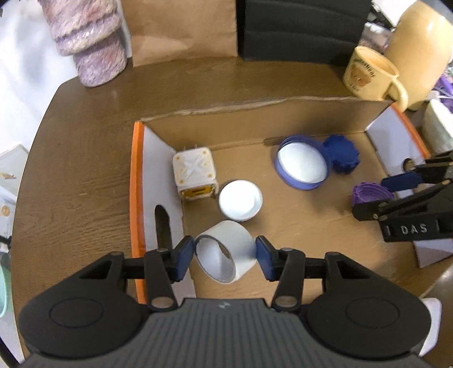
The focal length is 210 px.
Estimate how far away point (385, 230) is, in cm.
12.2
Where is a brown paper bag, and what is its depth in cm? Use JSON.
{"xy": [181, 28], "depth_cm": 29.4}
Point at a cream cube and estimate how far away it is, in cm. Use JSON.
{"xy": [195, 175], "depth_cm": 20.0}
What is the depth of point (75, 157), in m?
0.255
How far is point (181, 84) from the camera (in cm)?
31.4
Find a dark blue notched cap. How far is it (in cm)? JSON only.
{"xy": [343, 154], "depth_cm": 23.2}
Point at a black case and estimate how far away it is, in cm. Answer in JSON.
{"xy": [303, 25], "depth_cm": 27.9}
